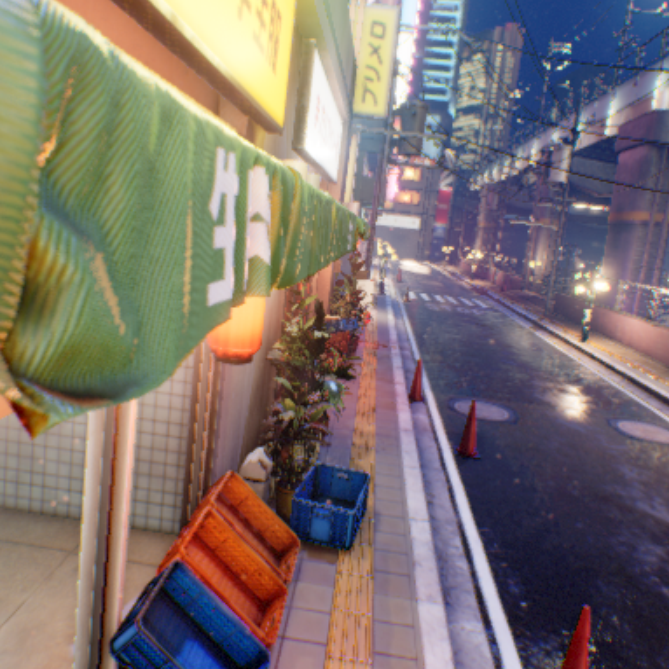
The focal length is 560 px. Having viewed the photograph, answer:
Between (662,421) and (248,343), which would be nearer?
(248,343)

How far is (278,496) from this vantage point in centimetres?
601

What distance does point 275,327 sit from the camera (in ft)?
25.2

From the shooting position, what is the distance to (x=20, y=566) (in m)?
4.78

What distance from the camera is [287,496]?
5.96m

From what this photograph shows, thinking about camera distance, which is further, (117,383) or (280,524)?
(280,524)

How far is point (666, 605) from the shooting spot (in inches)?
224

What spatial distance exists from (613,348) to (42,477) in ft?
60.8

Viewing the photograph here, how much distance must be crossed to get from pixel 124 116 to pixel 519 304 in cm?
3111

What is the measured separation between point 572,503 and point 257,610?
16.0 ft

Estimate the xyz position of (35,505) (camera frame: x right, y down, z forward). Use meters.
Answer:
(-2.92, 1.65, 5.58)

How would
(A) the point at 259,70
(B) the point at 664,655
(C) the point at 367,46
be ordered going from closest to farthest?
(A) the point at 259,70, (B) the point at 664,655, (C) the point at 367,46

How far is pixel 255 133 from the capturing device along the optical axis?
5.09m

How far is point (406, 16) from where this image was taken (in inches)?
1750

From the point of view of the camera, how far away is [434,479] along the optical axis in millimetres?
7841

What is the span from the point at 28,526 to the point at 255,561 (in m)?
2.34

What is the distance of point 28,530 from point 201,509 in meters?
1.86

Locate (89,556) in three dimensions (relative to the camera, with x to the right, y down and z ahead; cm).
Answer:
(-143, 128, 337)

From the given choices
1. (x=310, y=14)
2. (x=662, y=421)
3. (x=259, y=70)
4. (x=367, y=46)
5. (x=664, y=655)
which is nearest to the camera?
(x=259, y=70)

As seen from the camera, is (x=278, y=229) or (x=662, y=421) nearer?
(x=278, y=229)

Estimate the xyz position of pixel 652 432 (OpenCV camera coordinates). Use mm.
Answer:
(6213, 1867, 11148)

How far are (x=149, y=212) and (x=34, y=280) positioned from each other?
0.59 ft

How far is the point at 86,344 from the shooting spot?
1.48ft
